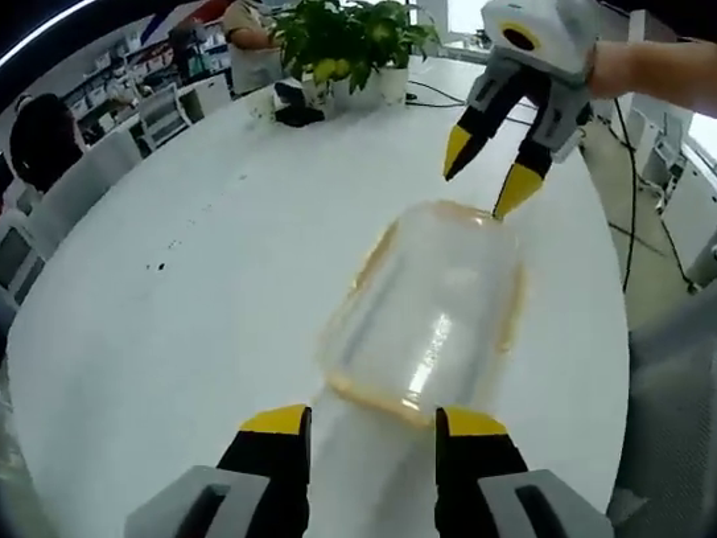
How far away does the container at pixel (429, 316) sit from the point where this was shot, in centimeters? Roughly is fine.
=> 25
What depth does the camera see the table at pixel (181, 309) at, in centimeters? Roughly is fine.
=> 27
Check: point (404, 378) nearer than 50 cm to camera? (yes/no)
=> yes
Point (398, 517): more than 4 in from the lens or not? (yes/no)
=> yes
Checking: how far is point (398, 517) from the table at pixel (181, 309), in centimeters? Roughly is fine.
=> 30
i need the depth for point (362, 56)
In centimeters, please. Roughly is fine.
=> 47
